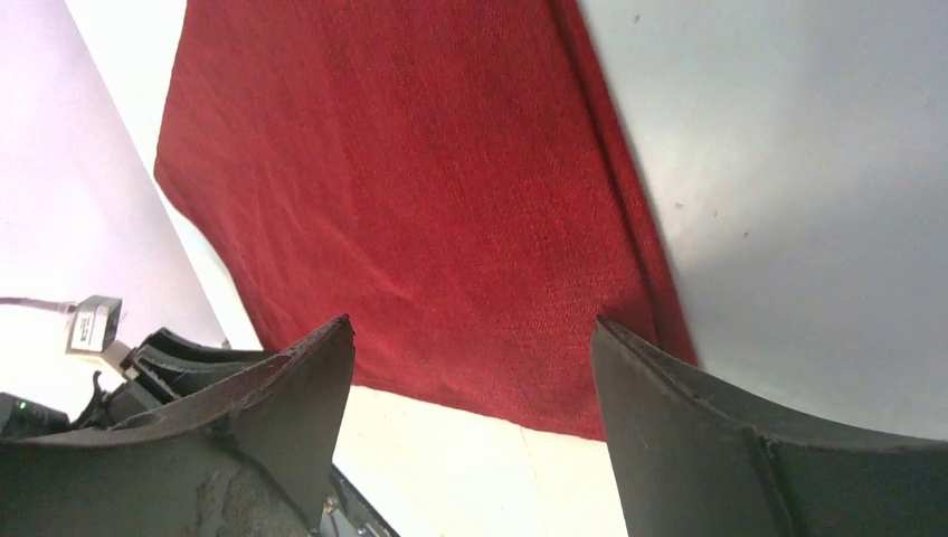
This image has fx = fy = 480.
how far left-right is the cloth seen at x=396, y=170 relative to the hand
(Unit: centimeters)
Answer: 3.2cm to the left, approximately.
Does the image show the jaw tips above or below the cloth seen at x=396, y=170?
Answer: In the image, the jaw tips are below the cloth seen at x=396, y=170.
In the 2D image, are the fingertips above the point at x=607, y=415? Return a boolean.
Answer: True.
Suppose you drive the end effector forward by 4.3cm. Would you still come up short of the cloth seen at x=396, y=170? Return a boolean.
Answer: True
